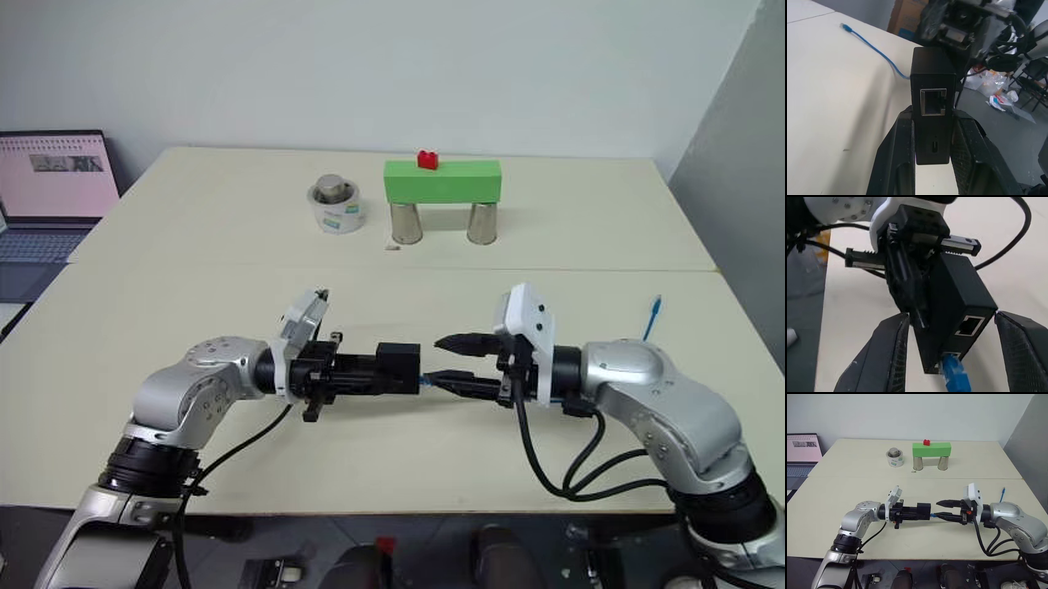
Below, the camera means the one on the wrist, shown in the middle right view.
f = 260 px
Quick one: how much further out is the spot at pixel <1009, 306> than the spot at pixel <1007, 338>? Answer in cm. Round it.
=> about 22 cm
How much greater is the camera distance to the spot at pixel <878, 312> than to the spot at pixel <905, 285>? Answer in cm. Round it.
=> about 17 cm
What's the distance from my viewpoint to the spot at pixel <907, 295>? Answer in cm. Round it.
=> about 14 cm
